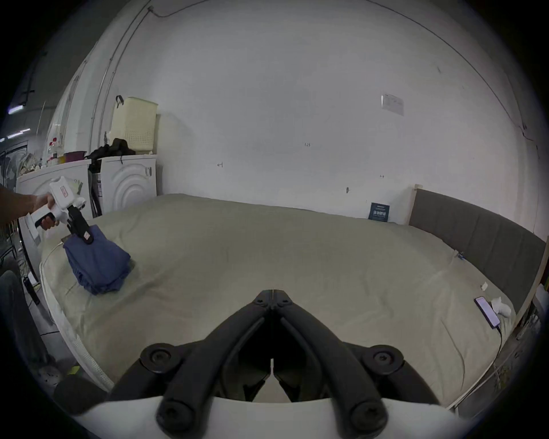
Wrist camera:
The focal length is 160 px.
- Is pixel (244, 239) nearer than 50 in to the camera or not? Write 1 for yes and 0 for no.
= 1
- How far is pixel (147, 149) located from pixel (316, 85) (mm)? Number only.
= 1473
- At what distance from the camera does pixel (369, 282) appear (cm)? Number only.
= 37.8
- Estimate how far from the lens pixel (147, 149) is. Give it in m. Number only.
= 1.047
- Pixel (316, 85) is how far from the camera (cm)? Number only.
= 90.6
